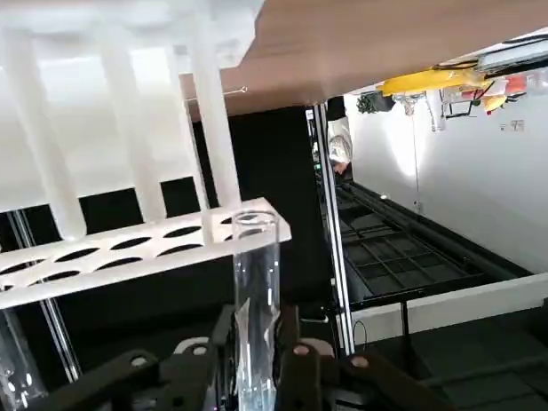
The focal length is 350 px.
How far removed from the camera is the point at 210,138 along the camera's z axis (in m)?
0.129

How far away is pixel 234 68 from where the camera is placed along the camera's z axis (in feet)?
0.881

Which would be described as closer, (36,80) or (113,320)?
(36,80)

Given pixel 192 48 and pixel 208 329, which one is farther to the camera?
pixel 208 329

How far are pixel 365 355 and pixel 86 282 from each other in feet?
0.356

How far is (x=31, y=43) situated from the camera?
113mm

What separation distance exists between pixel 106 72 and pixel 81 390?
0.329 feet

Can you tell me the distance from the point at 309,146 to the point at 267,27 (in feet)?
3.827

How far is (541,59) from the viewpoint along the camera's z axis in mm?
515

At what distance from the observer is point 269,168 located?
132.1cm

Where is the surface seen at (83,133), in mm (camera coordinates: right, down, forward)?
(-83, -31, 151)

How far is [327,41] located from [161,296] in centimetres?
135.4

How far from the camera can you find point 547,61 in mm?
519

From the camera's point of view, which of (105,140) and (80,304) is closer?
(105,140)

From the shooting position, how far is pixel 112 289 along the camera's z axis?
1.360 meters

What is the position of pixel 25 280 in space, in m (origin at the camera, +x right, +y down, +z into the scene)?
(-0.112, 0.034, 0.155)

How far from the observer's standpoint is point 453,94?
2.971ft
